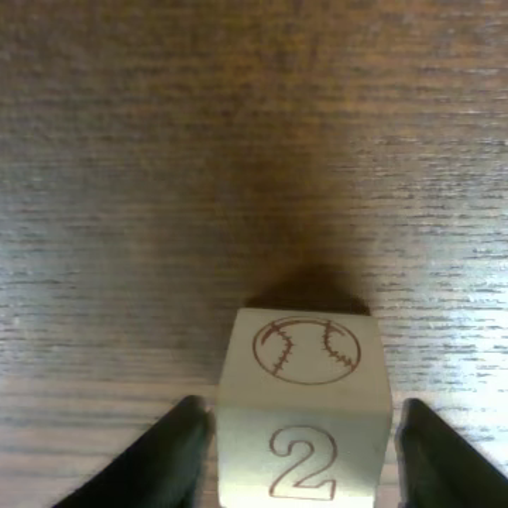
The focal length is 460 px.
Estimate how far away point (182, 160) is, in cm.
8.8
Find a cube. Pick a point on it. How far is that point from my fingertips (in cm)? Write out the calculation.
Where the fingertips would meet: pixel (299, 420), depth ≈ 9.5 cm
Cube: pixel (302, 394), depth ≈ 7.9 cm
Ahead = object depth - fingertip depth = 7.9 - 9.5 = -1.6 cm
Right of the fingertips ≈ 0.1 cm
Down from the fingertips ≈ -1.0 cm
Straight-line distance = sqrt(ahead^2 + right^2 + down^2) = sqrt((-1.6)^2 + 0.1^2 + (-1.0)^2) = 1.9 cm
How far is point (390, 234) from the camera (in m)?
0.094
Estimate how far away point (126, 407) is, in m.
0.118
